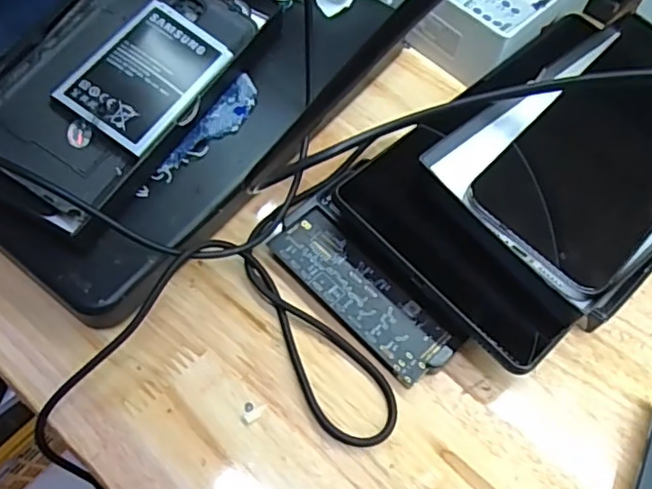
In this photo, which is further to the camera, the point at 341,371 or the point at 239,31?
the point at 239,31

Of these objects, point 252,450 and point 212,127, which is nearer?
point 252,450

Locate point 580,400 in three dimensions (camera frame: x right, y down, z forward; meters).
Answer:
(0.118, 0.073, 0.279)

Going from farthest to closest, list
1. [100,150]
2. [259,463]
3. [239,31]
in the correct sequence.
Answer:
[239,31], [100,150], [259,463]

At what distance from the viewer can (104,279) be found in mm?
272

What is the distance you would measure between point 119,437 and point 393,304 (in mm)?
139

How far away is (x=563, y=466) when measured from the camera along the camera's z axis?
264 millimetres

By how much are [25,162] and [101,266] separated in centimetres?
5.8

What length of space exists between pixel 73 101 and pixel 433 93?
0.20 meters

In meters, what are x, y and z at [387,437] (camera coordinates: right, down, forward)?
(0.027, 0.086, 0.265)

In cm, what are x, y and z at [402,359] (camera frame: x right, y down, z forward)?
(3.5, 5.3, 27.4)

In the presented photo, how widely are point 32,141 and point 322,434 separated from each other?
190mm

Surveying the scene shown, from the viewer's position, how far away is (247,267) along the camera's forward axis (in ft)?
0.98

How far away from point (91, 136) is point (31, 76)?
0.04 meters

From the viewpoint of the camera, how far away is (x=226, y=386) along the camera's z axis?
10.66 inches

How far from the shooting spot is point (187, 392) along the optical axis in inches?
10.58

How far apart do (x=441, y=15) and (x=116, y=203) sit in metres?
0.21

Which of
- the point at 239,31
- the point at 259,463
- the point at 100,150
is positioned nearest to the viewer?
the point at 259,463

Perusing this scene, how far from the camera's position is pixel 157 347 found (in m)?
0.28

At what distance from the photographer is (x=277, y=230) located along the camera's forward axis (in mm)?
301

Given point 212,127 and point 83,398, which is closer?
point 83,398

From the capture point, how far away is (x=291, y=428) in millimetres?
263

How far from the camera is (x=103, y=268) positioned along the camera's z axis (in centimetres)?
27.4
